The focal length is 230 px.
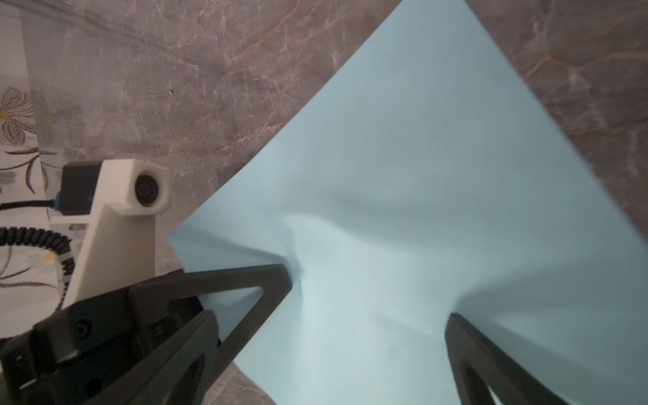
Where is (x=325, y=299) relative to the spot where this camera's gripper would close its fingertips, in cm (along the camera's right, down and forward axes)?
(-0.2, 0.4, 3.5)

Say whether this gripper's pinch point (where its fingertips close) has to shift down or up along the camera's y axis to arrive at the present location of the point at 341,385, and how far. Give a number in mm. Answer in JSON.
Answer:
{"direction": "down", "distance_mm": 50}

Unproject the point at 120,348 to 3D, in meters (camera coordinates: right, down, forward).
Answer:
(-0.098, 0.067, 0.107)

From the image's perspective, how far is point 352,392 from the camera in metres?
0.127

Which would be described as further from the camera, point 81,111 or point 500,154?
point 81,111

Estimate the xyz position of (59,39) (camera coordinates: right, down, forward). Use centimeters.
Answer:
(-38.4, -20.9, 32.5)

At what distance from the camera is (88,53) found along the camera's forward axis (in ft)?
0.908

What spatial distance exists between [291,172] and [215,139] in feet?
0.247

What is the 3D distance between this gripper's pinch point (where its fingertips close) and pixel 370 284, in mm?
31

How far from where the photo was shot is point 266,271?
136mm

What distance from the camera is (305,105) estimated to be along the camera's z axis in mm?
125

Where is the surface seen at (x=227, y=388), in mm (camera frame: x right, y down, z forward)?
(-87, 154, 197)

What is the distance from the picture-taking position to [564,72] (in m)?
0.074

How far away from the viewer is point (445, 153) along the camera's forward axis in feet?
0.307

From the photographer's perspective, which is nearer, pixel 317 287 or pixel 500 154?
pixel 500 154

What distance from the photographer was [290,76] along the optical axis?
0.128 m

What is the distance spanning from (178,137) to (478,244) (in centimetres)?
22.5

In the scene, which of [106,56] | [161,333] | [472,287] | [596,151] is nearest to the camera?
[596,151]

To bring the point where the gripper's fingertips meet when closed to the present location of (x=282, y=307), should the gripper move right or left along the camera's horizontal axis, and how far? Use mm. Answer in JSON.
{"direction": "left", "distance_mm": 31}

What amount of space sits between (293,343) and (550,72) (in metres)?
0.175

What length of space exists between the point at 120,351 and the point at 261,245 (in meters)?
0.079

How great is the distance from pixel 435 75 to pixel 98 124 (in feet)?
1.272

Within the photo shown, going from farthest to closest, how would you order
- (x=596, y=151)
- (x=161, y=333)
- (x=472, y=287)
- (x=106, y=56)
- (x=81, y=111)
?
(x=81, y=111) > (x=106, y=56) > (x=161, y=333) > (x=472, y=287) > (x=596, y=151)

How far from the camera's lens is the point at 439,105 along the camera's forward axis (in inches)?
3.65

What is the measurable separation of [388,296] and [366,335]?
0.026 meters

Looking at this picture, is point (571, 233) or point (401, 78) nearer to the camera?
point (571, 233)

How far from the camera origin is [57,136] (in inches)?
15.14
